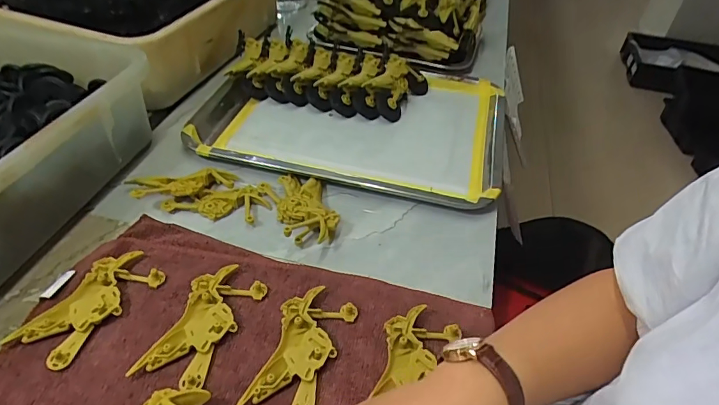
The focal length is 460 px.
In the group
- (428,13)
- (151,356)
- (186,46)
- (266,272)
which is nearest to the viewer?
(151,356)

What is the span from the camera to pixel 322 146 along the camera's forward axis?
0.525 meters

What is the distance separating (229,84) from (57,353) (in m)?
0.351

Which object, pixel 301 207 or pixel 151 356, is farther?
pixel 301 207

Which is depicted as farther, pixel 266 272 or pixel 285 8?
pixel 285 8

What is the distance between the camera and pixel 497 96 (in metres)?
0.600

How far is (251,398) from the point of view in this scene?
1.005ft

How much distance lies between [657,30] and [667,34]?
52 millimetres

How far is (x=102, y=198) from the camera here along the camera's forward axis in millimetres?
450

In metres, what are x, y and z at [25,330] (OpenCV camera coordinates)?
(-0.239, 0.091, 0.330)

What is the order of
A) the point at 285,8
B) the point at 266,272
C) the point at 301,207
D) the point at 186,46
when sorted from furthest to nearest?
1. the point at 285,8
2. the point at 186,46
3. the point at 301,207
4. the point at 266,272

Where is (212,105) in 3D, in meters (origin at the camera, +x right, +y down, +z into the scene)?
(-0.168, -0.111, 0.529)

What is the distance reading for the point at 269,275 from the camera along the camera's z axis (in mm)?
387

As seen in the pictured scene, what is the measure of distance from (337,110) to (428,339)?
30.7 cm

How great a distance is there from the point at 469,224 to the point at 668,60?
2240 millimetres

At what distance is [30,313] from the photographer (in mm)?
344

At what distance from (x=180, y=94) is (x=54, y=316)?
1.034ft

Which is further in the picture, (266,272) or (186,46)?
(186,46)

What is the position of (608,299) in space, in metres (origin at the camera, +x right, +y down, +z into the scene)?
(0.170, 0.066, 0.315)

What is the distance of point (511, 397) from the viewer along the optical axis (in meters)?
0.252

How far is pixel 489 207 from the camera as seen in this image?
1.515 feet

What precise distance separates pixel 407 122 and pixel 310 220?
0.736ft

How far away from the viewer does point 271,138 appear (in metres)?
0.529
